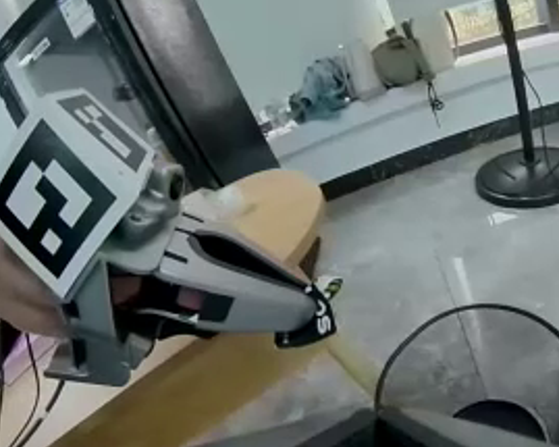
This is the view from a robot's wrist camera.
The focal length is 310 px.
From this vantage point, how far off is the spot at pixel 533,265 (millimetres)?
599mm.
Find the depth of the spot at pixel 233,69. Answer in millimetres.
1530mm.
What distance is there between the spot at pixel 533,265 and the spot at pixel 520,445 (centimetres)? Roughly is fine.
78cm.
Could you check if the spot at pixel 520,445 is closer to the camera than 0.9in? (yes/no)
No.
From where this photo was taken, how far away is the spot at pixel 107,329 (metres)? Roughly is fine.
0.16m.
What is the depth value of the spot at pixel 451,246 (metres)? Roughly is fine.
0.82m.
